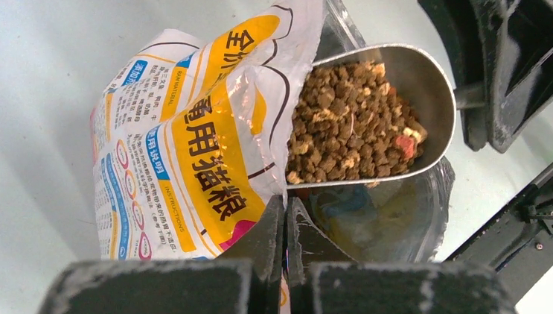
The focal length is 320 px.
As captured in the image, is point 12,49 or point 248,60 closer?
point 248,60

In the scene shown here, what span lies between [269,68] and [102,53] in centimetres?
34.3

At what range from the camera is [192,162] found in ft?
0.540

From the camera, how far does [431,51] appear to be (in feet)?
1.634

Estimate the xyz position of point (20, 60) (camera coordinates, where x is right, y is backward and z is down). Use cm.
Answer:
(-29.7, -38.6, -11.1)

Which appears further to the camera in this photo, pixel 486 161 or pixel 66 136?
pixel 486 161

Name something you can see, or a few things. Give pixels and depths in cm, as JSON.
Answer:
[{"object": "kibble", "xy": [353, 119], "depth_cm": 19.5}, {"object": "bag", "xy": [190, 142], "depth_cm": 16.4}, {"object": "scoop", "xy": [427, 78], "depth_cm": 20.5}]

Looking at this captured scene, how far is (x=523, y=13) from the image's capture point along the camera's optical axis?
193 mm

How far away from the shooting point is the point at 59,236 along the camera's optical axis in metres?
0.368

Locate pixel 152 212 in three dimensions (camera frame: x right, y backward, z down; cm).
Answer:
(-7.1, -18.7, 3.2)

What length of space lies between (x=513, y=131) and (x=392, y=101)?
0.273ft

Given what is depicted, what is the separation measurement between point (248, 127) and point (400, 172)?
0.114m

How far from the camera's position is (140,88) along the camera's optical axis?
0.223m

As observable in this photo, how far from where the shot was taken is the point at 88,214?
376 mm

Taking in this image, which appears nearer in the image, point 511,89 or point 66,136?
point 511,89

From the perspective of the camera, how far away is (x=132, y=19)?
1.366 ft

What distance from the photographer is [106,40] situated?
1.333 feet

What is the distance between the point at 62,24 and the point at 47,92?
3.38 inches
